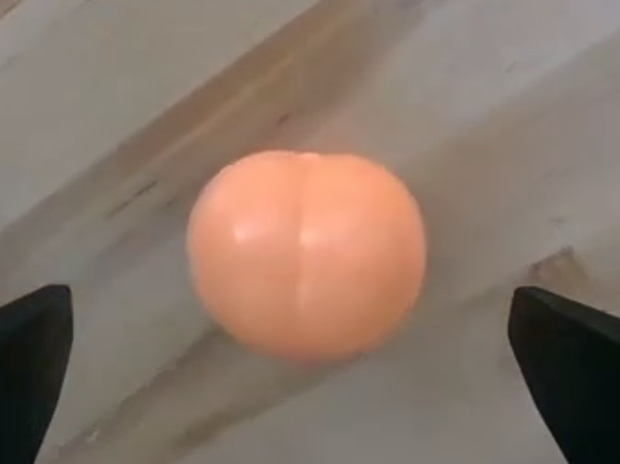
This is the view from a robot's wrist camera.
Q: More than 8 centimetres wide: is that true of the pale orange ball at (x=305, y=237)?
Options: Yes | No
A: No
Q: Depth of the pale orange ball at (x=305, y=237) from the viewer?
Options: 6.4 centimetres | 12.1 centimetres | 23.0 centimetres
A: 12.1 centimetres
